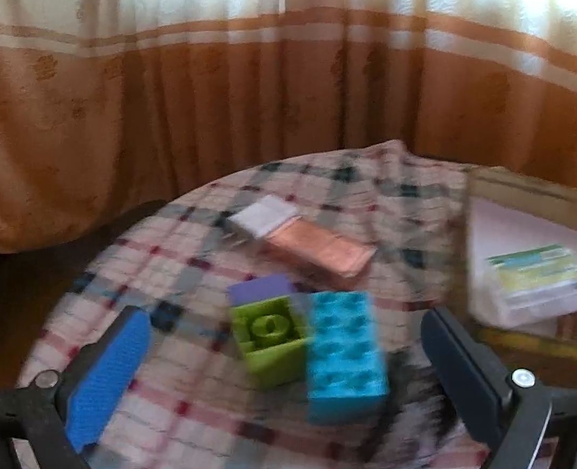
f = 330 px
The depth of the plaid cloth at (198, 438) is 14 cm.
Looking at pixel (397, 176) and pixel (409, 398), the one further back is pixel (397, 176).
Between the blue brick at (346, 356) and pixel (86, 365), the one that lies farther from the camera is the blue brick at (346, 356).
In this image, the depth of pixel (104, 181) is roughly 101 cm.
